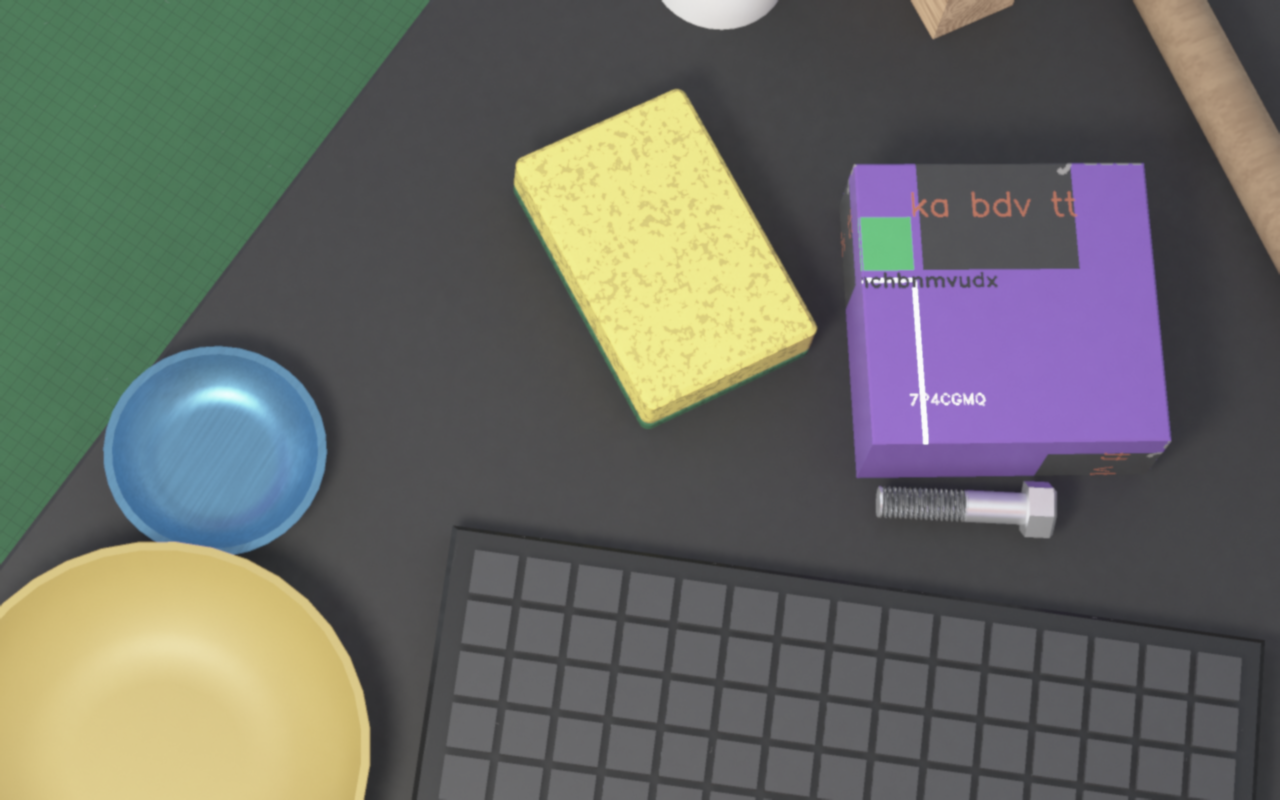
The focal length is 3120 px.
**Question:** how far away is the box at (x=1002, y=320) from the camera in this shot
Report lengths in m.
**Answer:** about 1.146 metres

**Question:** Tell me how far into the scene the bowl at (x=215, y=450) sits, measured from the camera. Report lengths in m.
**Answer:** about 1.145 metres

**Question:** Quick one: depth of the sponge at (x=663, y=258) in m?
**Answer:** about 1.159 metres

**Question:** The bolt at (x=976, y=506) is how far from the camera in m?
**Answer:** about 1.150 metres

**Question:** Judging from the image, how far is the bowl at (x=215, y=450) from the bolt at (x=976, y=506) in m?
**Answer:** about 0.281 metres

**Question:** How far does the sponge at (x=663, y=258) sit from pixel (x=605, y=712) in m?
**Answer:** about 0.172 metres

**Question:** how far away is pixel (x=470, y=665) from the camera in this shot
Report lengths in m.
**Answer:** about 1.112 metres

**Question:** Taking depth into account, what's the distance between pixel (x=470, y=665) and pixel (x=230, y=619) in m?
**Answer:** about 0.087 metres

